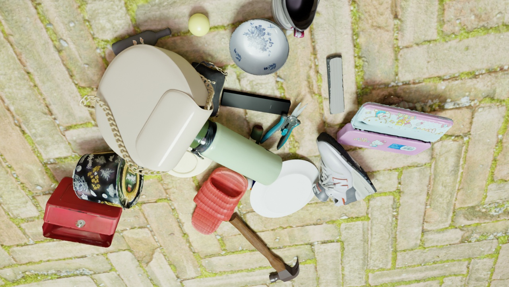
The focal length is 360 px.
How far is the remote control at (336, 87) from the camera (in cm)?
77.8
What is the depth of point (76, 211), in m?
0.803
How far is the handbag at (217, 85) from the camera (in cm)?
74.4
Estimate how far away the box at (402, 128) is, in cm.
81.0
